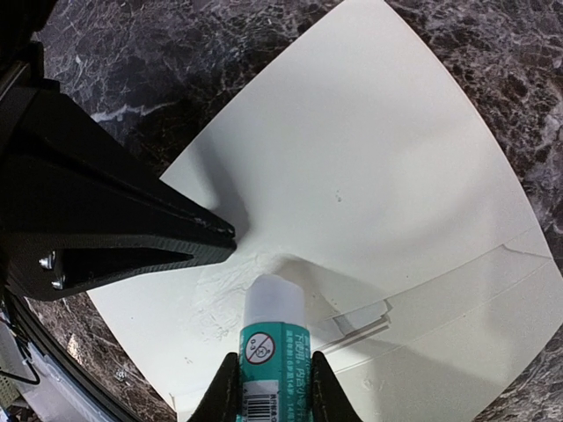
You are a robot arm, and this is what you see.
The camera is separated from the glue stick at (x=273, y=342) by 0.08 meters.
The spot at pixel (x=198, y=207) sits 0.10 meters from the camera.
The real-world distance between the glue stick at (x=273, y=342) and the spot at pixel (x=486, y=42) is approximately 0.11 meters.
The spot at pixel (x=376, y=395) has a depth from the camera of 0.11 meters.
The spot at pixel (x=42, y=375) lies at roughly 0.30 meters from the camera.
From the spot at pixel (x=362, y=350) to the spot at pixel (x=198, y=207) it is 0.08 meters.
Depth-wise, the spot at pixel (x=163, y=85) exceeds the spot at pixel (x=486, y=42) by 0.05 meters.
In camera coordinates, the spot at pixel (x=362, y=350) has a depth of 0.10 meters.
